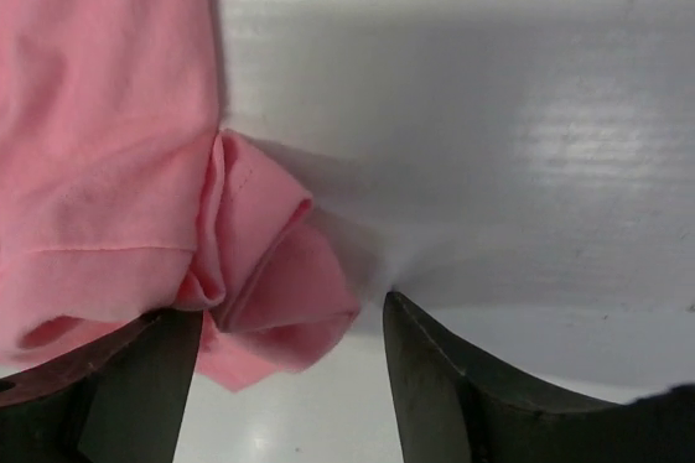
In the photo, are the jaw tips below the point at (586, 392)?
no
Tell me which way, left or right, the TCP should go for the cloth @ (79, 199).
left
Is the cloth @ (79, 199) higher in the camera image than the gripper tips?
yes
